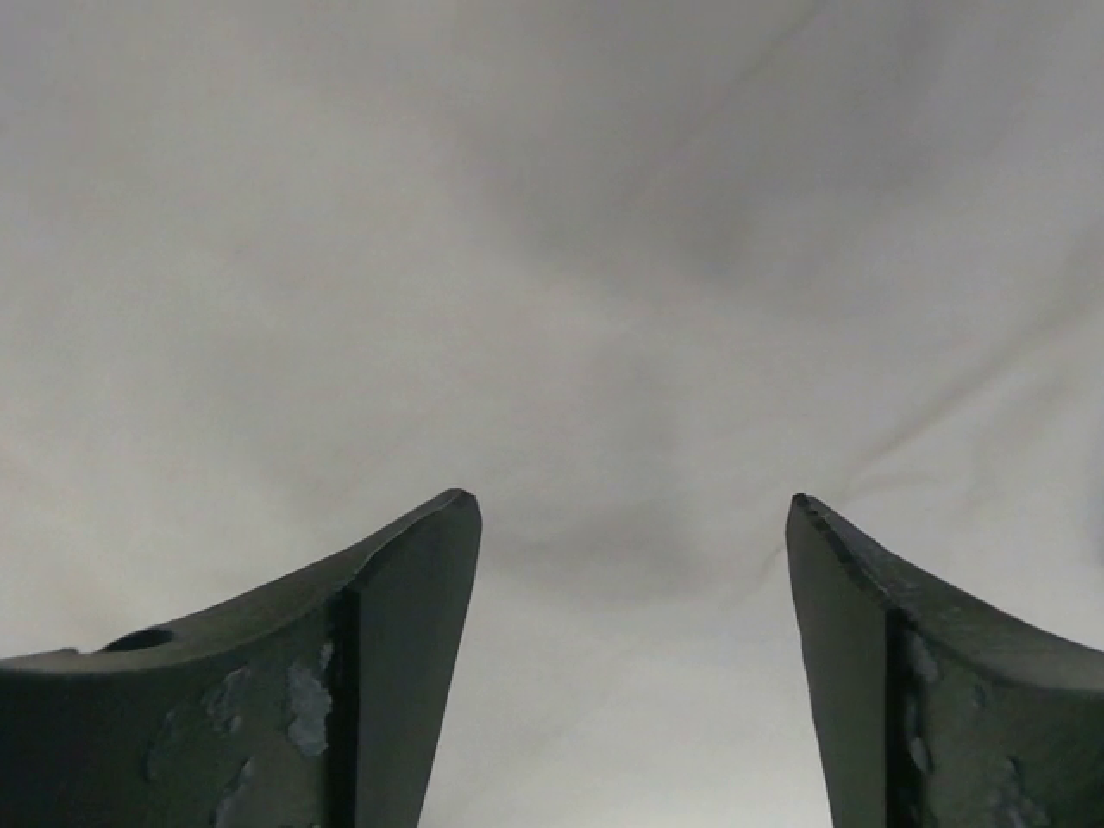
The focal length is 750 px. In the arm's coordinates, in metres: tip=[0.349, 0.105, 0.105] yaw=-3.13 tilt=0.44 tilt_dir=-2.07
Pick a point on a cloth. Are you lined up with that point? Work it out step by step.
Cloth: at (639, 266)
Going straight down, the gripper lands at: (573, 333)
Error right in the picture ≈ 0.020 m
Error up in the picture ≈ 0.021 m
Picture right, in the arm's axes = (cos(yaw), sin(yaw)) = (cos(-3.13), sin(-3.13)) = (-1.000, -0.012)
Picture up, in the arm's axes = (-sin(yaw), cos(yaw)) = (0.012, -1.000)
Move = error right * picture right + error up * picture up = 0.020 * (-1.000, -0.012) + 0.021 * (0.012, -1.000) = (-0.020, -0.021) m
Target = tip + move = (0.349, 0.105) + (-0.020, -0.021) = (0.329, 0.084) m
Distance to move = sqrt((-0.020)^2 + (-0.021)^2) = 0.029 m
Lined up (within 0.02 m)? 0.029 >= 0.02, so no
